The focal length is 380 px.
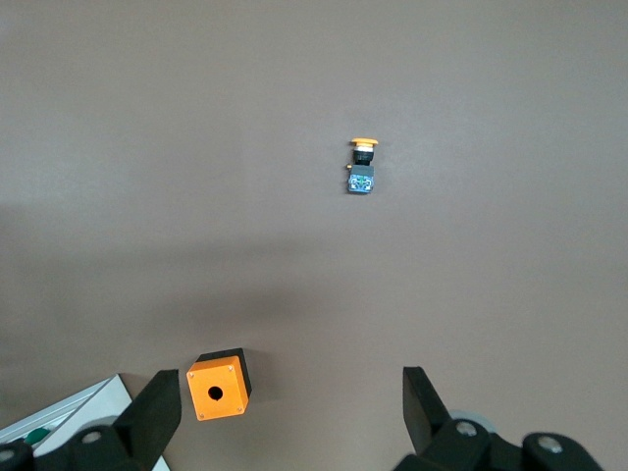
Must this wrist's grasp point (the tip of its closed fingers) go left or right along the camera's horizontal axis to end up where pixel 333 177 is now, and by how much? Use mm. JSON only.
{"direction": "right", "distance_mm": 36}

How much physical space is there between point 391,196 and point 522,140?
0.210m

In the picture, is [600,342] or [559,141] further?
[600,342]

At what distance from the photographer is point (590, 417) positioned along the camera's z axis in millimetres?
609

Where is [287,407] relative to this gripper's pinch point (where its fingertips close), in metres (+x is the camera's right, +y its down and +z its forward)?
(-0.036, 0.221, 0.458)

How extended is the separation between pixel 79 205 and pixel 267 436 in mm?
480

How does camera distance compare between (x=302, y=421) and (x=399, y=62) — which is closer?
(x=399, y=62)

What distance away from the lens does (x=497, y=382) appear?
0.607 metres

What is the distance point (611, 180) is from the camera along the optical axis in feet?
1.843

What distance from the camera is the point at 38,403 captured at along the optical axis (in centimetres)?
63.0

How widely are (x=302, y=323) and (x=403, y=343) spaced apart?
164 millimetres

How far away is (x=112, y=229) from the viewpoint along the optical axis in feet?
1.945

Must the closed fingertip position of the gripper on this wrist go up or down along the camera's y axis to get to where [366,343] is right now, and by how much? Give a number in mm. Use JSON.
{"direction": "down", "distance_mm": 111}

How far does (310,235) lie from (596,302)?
45.7 centimetres

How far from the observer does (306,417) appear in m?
0.623

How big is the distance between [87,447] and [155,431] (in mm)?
30

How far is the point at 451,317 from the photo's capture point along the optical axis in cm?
59.5

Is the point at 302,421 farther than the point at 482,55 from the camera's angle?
Yes

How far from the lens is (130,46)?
1.829ft

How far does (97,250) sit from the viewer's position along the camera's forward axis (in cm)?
59.8

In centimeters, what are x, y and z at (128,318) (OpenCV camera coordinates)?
(-30.4, 13.1, 60.9)

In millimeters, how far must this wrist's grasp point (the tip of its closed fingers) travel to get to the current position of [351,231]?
430

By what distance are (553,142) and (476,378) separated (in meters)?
0.382

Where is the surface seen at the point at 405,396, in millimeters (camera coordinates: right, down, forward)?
(35, 63, 149)

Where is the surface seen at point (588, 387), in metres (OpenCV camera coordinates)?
(0.436, 0.241, 0.603)
